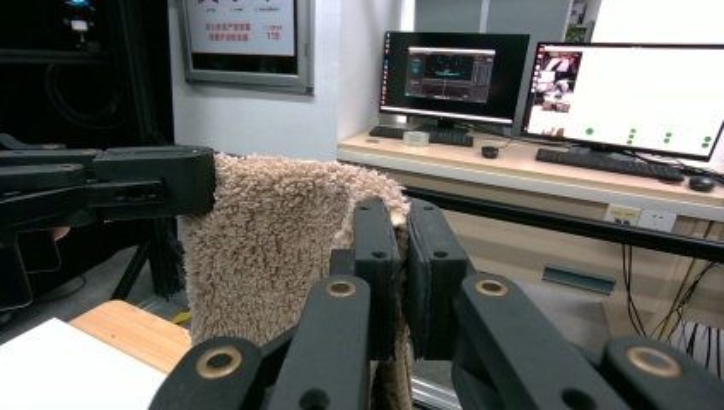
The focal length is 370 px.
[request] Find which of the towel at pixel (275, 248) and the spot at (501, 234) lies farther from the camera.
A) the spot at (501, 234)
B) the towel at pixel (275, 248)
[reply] A
